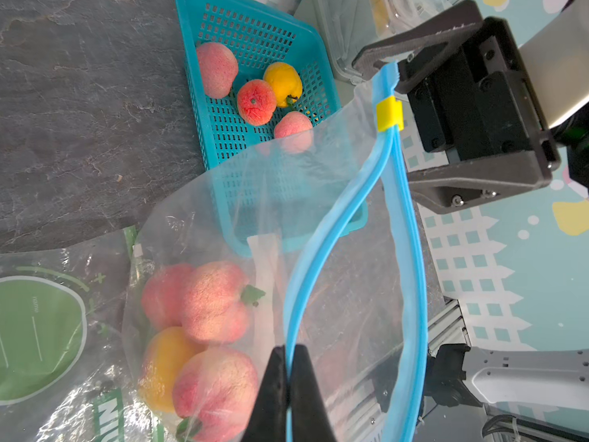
**Question:** checking depth order, the spot at (539, 259) or the spot at (516, 363) nearer the camera? Answer in a sentence.
**Answer:** Of the spot at (539, 259) and the spot at (516, 363), the lower depth value goes to the spot at (516, 363).

**Question:** Checking: how far is the spot at (293, 2) from my camera right now? Answer in a sentence.
**Answer:** The spot at (293, 2) lies at roughly 60.3 cm from the camera.

**Question:** Give me the depth of the spot at (66, 208). Answer in a sentence.
**Answer:** Along the camera's viewing axis, the spot at (66, 208) is 30.1 cm out.

**Question:** The spot at (318, 407): less than 3.6 cm from camera? Answer yes or no.
**Answer:** No.

**Question:** Need the farther of the spot at (286, 348) and the spot at (586, 208) from the camera. Answer in a sentence.
**Answer:** Comparing how far the spot at (286, 348) and the spot at (586, 208) are from the camera, the farther is the spot at (586, 208).

